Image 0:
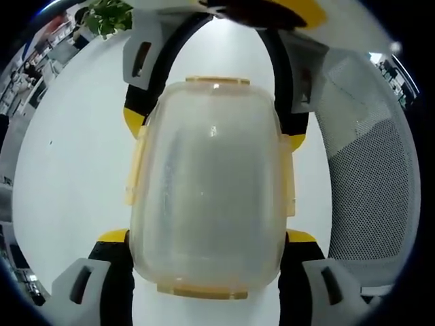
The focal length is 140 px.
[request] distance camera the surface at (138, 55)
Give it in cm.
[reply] About 6.6 cm
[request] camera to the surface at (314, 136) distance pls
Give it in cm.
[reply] About 18.3 cm
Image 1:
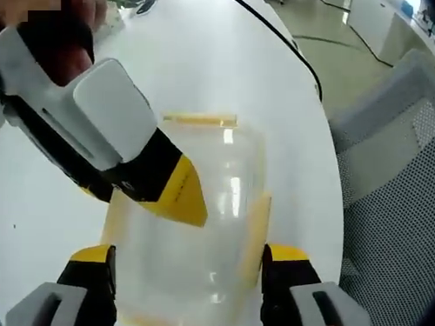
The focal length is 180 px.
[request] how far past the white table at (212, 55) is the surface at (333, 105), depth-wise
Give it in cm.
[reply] About 85.8 cm
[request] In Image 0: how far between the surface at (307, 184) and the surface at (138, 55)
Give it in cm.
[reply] About 22.3 cm
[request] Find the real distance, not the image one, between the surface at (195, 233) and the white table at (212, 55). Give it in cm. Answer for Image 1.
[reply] About 28.3 cm
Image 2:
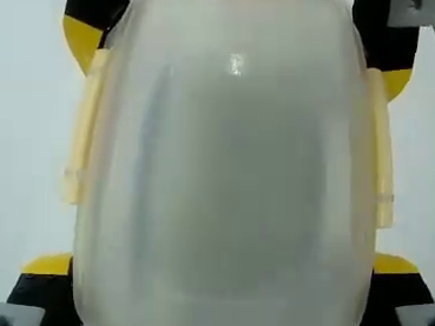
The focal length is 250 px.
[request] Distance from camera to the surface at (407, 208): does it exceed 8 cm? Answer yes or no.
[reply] Yes
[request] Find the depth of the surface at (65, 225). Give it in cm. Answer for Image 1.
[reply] About 20.1 cm
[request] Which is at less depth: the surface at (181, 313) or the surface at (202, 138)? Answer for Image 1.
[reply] The surface at (181, 313)
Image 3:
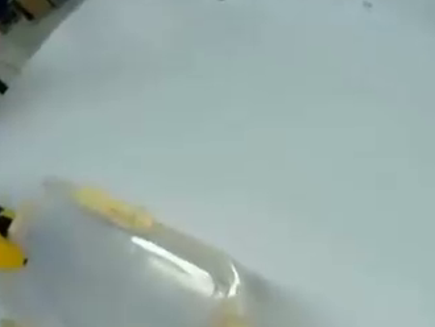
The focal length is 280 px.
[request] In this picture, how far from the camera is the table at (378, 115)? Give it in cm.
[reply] About 21.4 cm
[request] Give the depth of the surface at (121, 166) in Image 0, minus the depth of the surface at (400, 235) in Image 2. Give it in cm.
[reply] 3.4 cm
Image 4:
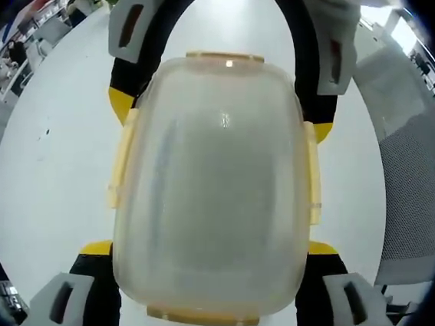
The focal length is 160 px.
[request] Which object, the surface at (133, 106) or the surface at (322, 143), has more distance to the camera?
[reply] The surface at (322, 143)
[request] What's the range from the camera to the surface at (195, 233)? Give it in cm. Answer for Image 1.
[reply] About 18.5 cm
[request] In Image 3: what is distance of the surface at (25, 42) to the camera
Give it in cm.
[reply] About 288.6 cm
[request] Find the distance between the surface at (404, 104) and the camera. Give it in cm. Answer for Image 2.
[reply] About 15.1 cm
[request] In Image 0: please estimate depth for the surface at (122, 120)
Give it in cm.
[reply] About 19.3 cm
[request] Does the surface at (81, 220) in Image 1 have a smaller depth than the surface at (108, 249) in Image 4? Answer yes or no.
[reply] No
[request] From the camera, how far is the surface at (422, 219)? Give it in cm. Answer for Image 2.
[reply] About 13.5 cm
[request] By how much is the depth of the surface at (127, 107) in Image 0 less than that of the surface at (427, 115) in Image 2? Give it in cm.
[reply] 4.7 cm
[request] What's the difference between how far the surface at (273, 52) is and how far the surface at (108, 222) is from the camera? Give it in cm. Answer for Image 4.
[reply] About 7.9 cm
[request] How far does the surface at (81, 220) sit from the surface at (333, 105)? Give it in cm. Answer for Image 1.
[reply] About 152.2 cm
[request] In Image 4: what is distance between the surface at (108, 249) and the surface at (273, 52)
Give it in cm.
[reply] About 32.4 cm
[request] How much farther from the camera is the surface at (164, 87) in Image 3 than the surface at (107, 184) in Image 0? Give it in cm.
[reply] 14.2 cm
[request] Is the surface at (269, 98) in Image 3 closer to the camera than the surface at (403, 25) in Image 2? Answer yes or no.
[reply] No
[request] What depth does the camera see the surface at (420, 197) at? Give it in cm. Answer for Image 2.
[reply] About 13.8 cm
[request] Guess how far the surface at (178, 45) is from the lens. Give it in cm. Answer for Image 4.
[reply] About 22.0 cm
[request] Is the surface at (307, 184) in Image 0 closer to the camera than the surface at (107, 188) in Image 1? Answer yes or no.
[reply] No
